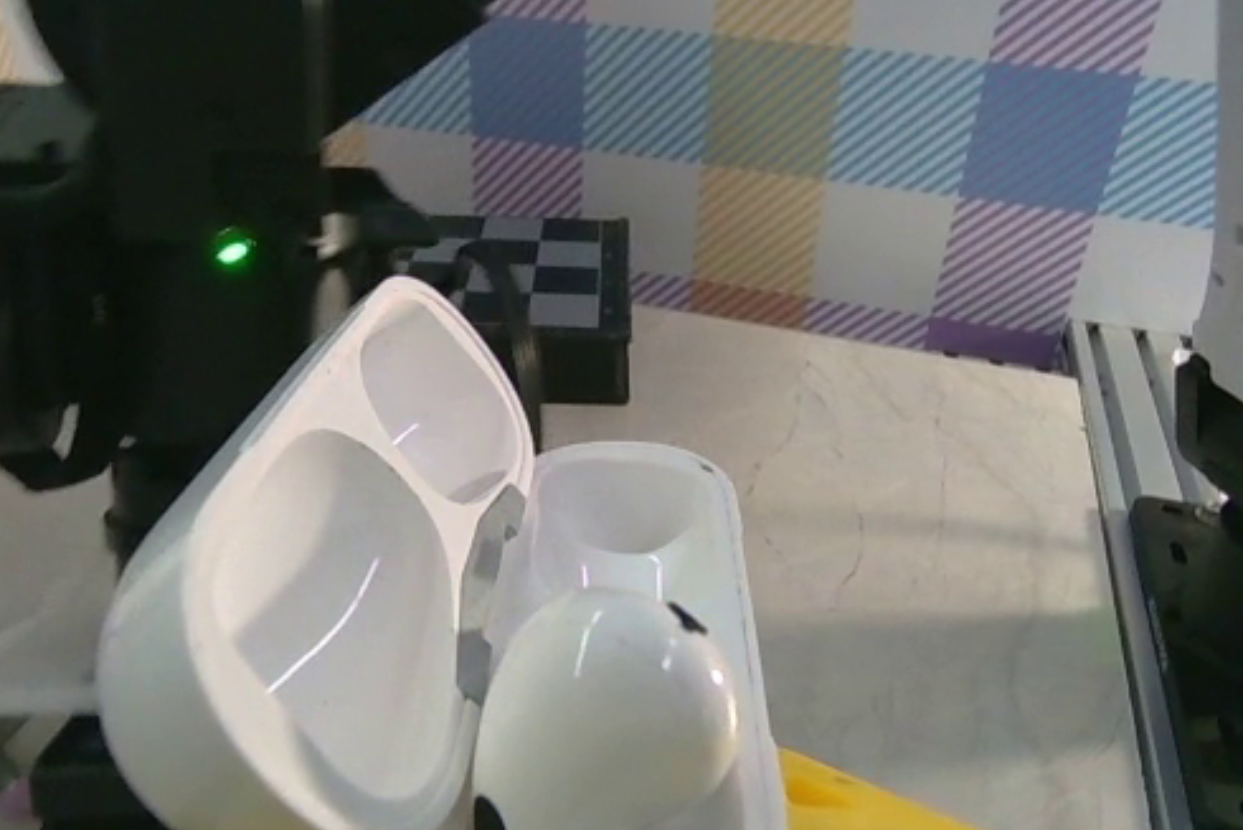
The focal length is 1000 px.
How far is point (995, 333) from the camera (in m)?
0.703
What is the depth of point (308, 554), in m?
0.060
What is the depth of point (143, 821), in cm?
18.5
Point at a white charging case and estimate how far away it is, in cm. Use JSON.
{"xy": [315, 615], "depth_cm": 5.8}
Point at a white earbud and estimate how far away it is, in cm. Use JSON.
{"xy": [607, 734], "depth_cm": 5.4}
